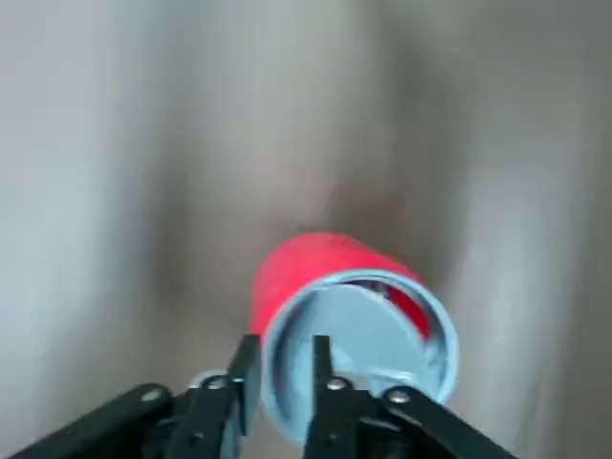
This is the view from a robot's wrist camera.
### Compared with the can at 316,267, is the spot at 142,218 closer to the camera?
no

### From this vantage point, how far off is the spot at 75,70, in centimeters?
About 44.3 centimeters from the camera.

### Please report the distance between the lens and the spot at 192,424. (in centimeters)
Roughly 8.3 centimeters from the viewpoint.

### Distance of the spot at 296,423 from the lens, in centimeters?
It's about 29.9 centimeters away.

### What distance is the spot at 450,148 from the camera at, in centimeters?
Around 51.0 centimeters.

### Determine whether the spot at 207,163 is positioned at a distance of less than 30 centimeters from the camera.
no

